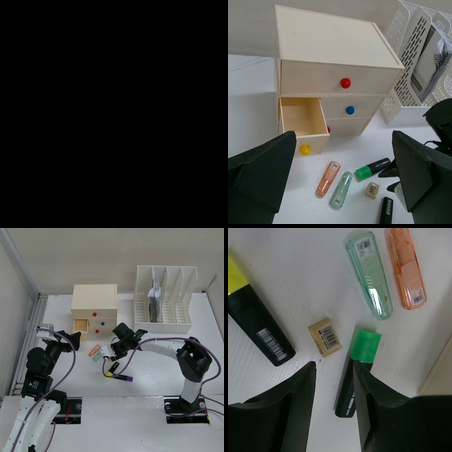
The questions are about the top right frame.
<question>how far is the hand from the drawer box at pixel (x=335, y=46) at the finger tips
Round it. Tell me briefly.</question>
<answer>Around 22cm, I'd say.</answer>
